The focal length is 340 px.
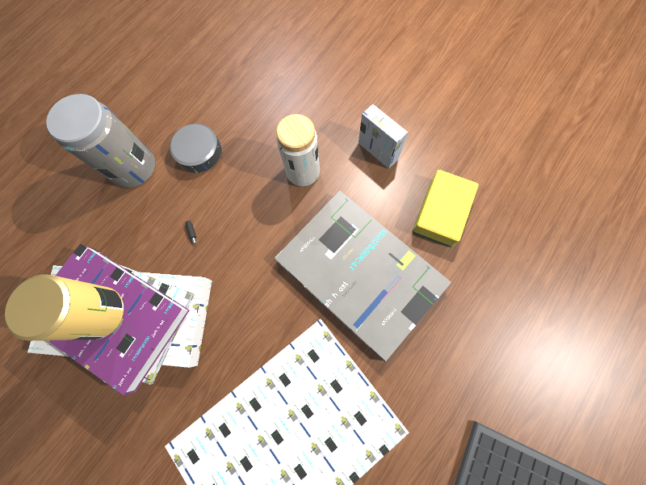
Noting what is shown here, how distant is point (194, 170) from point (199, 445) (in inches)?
17.61

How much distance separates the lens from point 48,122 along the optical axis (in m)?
0.48

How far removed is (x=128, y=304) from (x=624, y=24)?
3.441 feet

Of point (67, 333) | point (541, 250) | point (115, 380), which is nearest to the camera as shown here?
point (67, 333)

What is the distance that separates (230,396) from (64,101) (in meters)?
0.50

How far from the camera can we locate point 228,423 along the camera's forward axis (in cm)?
50.8

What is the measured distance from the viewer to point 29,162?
2.099 feet

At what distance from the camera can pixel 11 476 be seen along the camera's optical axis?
499mm

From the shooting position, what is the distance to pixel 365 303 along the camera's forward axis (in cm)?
52.3

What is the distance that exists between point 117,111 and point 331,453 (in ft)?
2.38

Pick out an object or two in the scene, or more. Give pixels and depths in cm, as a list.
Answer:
- jar (100, 140): 49.3 cm
- can (62, 309): 37.7 cm
- box (381, 136): 54.8 cm

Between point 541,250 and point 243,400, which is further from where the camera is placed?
point 541,250

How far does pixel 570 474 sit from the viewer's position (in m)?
0.46

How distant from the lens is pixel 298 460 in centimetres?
49.2

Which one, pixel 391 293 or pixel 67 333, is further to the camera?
pixel 391 293

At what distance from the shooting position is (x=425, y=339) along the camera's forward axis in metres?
0.53

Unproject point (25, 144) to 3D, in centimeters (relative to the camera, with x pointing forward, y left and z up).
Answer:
(65.1, 57.4, 18.9)

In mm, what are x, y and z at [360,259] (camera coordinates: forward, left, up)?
(542, -60, -28)
